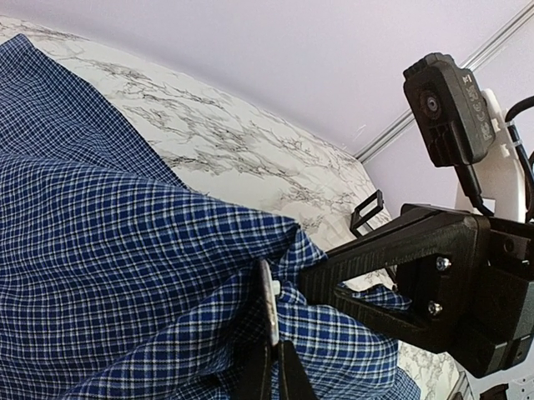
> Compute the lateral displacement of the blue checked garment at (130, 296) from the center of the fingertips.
78 millimetres left.
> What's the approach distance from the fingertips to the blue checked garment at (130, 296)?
Roughly 39 millimetres.
